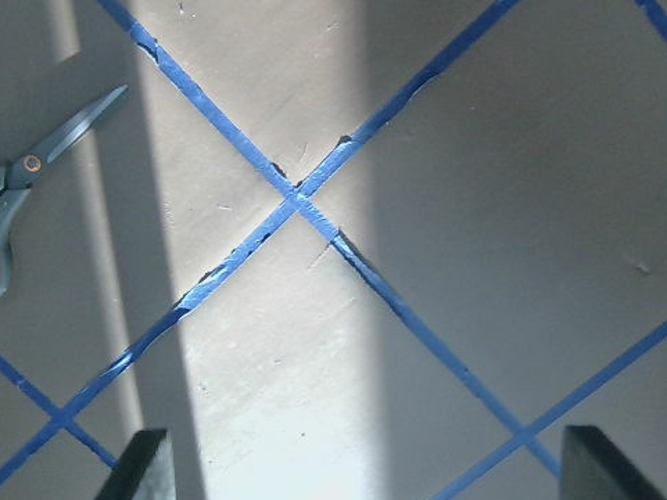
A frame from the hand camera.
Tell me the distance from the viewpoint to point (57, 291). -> 43.3 cm
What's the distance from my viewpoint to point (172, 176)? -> 41.9 cm
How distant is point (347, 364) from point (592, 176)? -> 20.4 cm
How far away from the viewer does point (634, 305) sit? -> 44.2 cm
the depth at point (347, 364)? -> 44.8 cm
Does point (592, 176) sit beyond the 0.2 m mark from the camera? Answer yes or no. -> Yes
